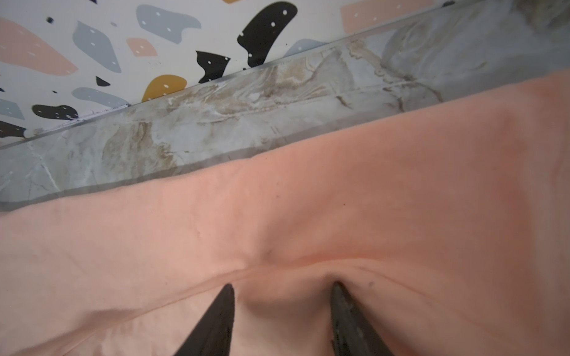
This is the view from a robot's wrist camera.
From the viewpoint, the spot at 122,13 is farther than the spot at 304,296 by approximately 0.036 metres.
Of the spot at 337,298 and the spot at 41,187, the more distant from the viewpoint is the spot at 41,187.
The distance from the camera to the spot at 502,67 comes out to 0.099 metres.
A string stretched from the spot at 122,13 to the spot at 502,67 would measure 0.217 metres.
The distance from the camera to the spot at 470,259 is 0.082 metres.
Looking through the camera, the spot at 145,19 is about 0.136 metres away.
The segment joining the spot at 470,259 and the spot at 145,19 has a length of 0.217 metres.
